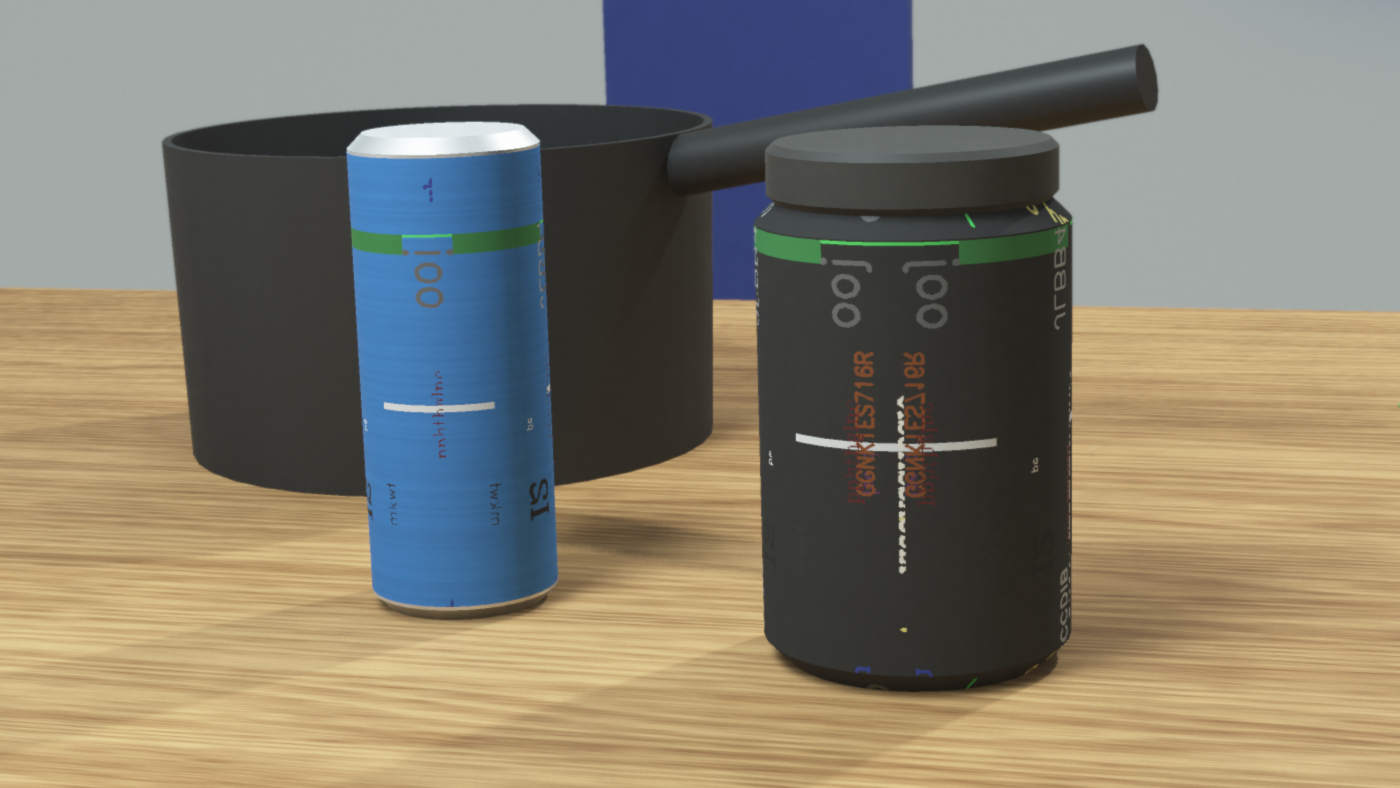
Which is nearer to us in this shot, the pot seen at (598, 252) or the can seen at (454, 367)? the can
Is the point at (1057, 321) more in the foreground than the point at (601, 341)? yes
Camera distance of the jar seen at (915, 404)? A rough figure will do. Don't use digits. fifty-seven centimetres
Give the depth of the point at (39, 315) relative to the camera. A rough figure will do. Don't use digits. one hundred twenty centimetres
